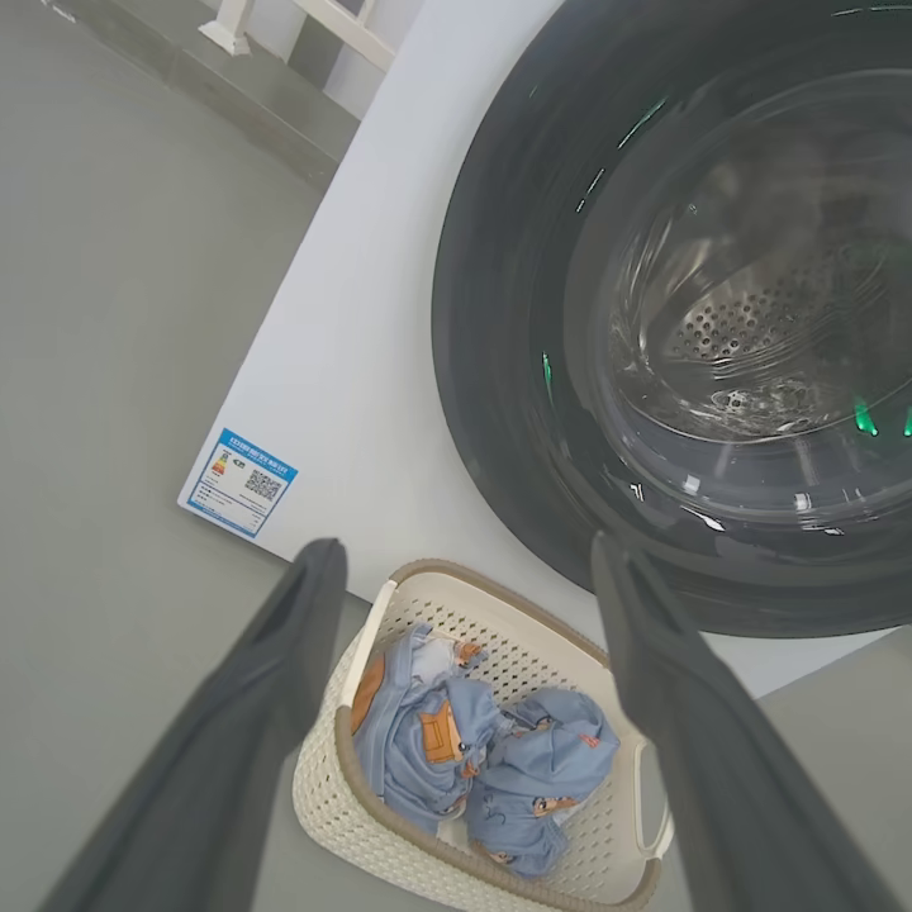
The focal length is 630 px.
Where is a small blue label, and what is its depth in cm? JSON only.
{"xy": [241, 485], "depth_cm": 51.5}
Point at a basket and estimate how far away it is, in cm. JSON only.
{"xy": [540, 654], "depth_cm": 58.4}
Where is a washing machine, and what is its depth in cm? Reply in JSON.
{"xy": [860, 305], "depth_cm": 41.4}
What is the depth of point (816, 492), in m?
0.474
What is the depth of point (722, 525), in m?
0.468
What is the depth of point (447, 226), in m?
0.346
